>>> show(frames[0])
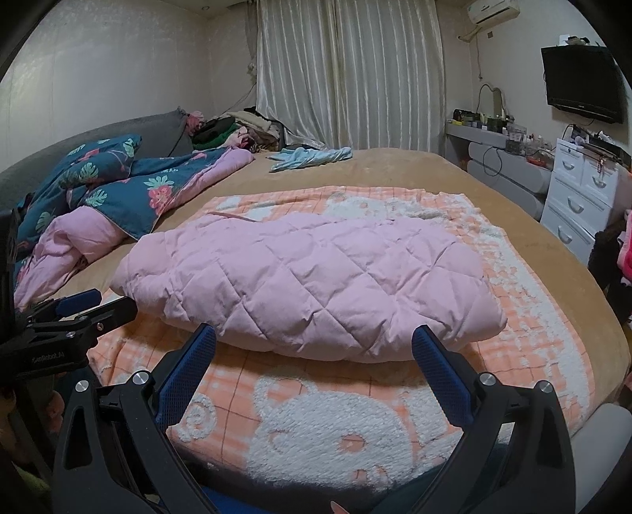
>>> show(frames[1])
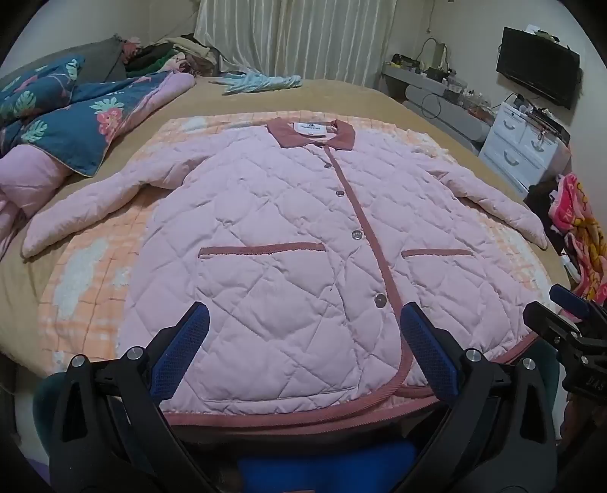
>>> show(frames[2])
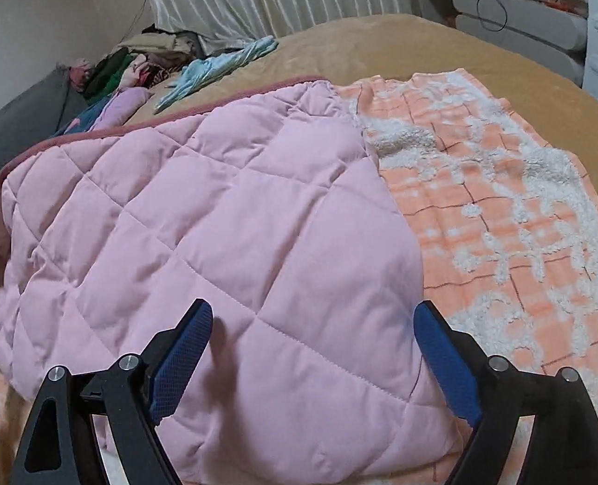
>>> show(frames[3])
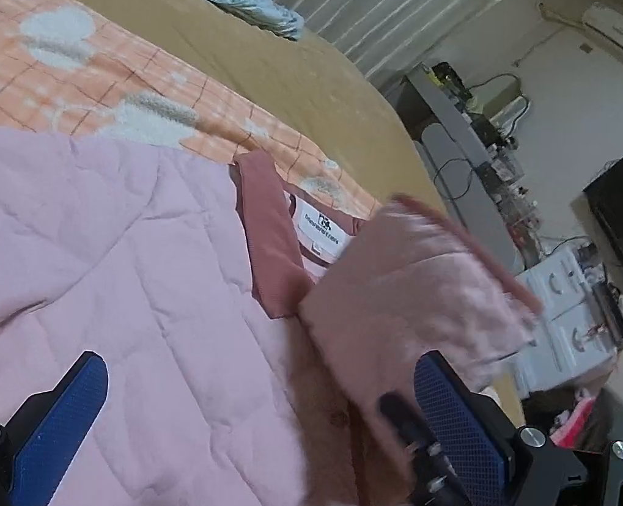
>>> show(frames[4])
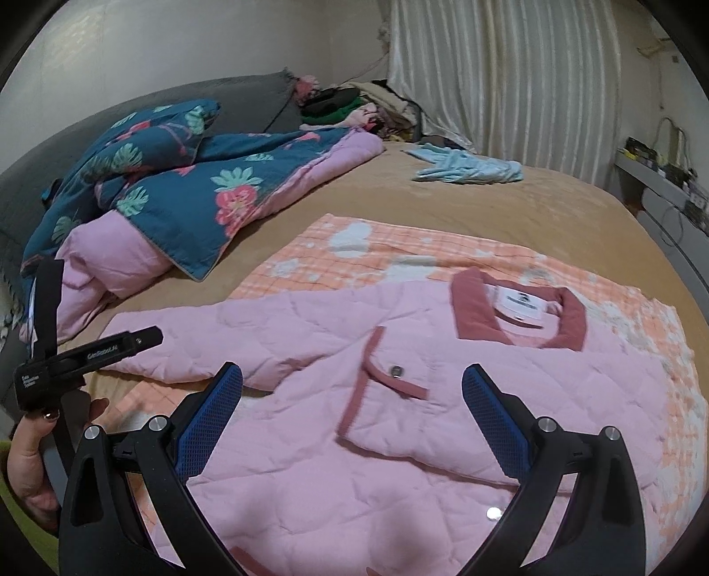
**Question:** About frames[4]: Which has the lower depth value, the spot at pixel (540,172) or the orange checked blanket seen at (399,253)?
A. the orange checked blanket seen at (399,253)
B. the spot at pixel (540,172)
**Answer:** A

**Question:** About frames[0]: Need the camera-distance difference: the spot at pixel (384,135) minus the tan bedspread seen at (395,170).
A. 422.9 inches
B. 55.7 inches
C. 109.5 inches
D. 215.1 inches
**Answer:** B

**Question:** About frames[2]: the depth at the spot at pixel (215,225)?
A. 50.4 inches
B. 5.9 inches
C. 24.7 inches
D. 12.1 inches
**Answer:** B

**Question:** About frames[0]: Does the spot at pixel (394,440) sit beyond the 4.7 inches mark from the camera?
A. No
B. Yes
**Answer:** B

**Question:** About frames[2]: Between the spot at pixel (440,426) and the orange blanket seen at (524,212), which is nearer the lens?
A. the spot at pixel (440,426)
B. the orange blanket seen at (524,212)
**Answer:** A

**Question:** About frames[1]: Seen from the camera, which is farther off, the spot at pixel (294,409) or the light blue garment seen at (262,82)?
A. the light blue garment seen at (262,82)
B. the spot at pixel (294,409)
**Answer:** A

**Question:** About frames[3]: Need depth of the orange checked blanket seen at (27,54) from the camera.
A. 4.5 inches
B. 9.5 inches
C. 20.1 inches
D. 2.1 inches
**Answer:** B

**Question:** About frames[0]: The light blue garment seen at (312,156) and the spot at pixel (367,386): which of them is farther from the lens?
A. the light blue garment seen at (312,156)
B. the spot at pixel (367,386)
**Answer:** A

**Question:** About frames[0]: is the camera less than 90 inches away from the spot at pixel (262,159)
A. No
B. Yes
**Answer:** B

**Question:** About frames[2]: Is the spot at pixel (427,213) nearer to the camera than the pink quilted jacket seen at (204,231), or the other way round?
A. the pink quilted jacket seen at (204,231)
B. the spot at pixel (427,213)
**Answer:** A

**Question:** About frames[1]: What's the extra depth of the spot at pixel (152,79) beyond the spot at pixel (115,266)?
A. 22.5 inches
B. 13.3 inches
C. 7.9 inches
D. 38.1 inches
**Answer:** A

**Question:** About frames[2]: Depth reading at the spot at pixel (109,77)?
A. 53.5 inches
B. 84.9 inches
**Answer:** A

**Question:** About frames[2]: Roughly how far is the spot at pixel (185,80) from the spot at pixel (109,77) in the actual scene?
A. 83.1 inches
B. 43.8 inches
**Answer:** B

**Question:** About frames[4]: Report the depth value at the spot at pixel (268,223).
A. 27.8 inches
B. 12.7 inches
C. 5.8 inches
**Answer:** A

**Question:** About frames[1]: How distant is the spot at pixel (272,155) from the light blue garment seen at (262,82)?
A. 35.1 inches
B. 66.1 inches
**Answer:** A

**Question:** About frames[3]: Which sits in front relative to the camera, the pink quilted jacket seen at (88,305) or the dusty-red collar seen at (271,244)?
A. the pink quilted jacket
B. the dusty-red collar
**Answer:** A

